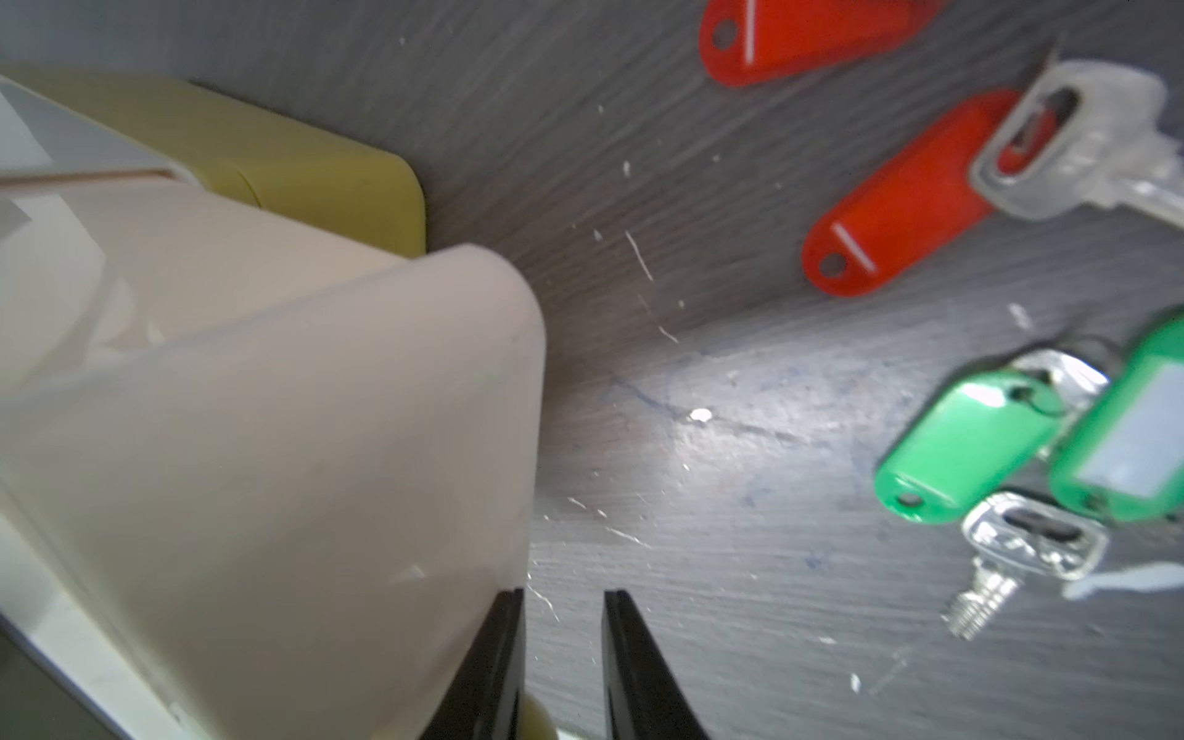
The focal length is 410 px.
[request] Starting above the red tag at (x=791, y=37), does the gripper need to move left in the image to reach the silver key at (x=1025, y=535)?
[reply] no
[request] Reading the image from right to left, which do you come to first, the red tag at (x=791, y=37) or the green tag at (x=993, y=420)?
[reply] the green tag
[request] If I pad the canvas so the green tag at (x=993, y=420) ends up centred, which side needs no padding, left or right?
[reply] left
